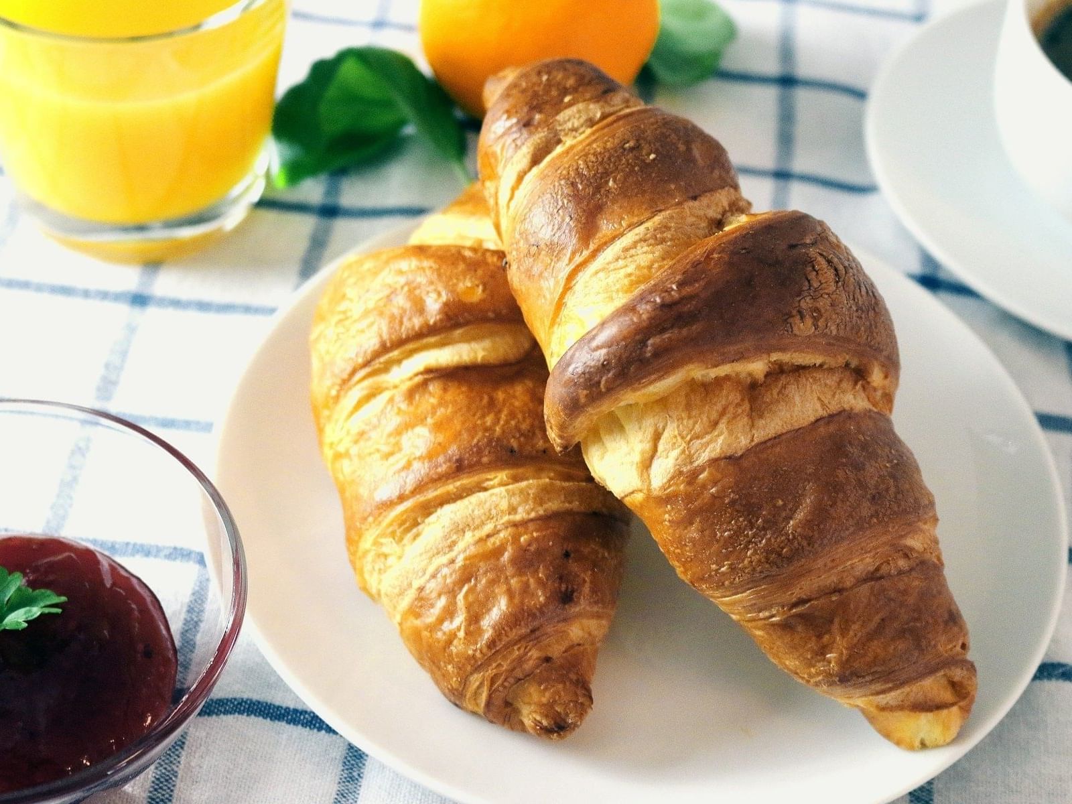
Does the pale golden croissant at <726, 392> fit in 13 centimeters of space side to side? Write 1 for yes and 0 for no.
1
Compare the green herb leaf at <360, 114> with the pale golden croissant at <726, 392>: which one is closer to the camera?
pale golden croissant
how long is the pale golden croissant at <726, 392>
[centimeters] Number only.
13.7
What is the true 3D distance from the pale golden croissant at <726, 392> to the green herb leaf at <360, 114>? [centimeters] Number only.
17.5
